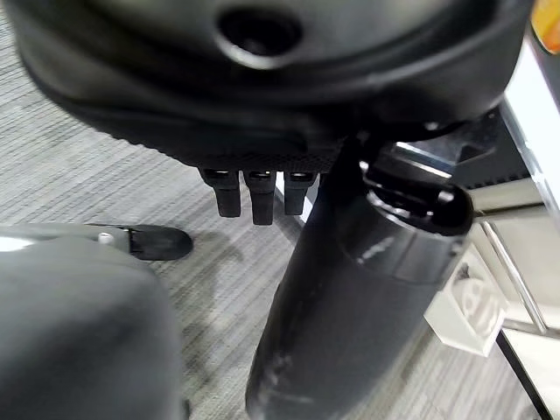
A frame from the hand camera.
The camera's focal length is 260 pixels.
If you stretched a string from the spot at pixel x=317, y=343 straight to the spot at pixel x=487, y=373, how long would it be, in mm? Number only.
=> 1351
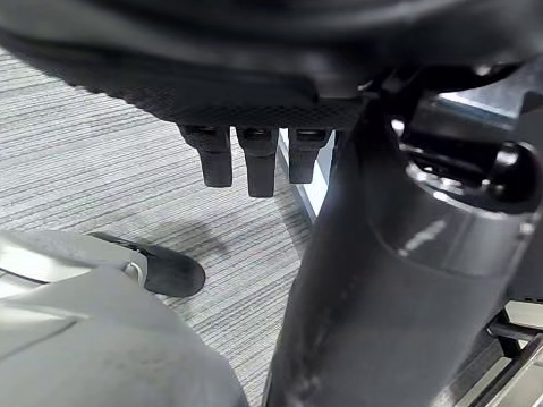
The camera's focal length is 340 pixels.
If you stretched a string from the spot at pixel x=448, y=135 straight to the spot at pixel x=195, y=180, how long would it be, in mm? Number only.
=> 633
